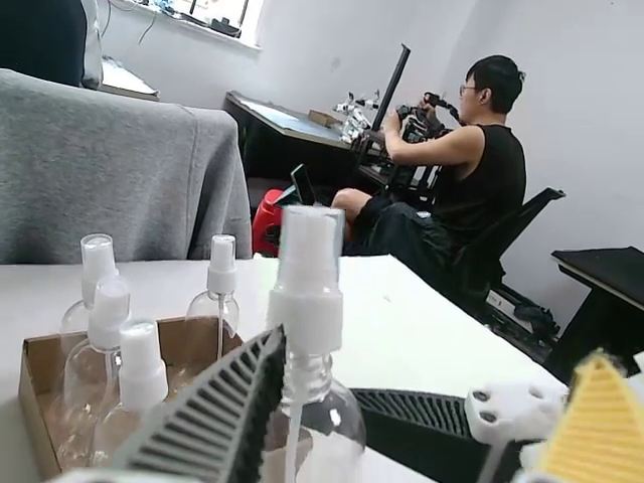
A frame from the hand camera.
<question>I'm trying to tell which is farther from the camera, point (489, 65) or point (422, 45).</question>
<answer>Point (422, 45) is deeper.</answer>
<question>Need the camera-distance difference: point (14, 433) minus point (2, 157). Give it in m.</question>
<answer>Just about -0.11 m.</answer>
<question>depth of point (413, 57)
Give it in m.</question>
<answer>Depth: 2.76 m.</answer>
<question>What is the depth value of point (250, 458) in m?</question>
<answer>Approximately 0.09 m.</answer>
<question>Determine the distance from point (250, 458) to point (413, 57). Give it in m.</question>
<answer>About 2.97 m apart.</answer>
